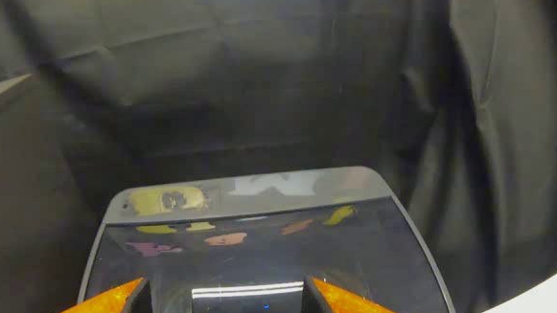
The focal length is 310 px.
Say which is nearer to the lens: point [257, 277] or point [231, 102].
point [257, 277]
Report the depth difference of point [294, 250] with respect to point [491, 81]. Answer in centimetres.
-35 centimeters
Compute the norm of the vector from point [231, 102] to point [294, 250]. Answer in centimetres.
59 centimeters
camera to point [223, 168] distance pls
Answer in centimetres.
92 centimeters
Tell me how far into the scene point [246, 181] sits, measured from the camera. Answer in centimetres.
40 centimeters
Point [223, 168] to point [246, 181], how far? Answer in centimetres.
53 centimeters
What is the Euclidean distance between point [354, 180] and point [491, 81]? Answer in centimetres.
62 centimeters
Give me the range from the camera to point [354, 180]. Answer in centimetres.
40 centimeters
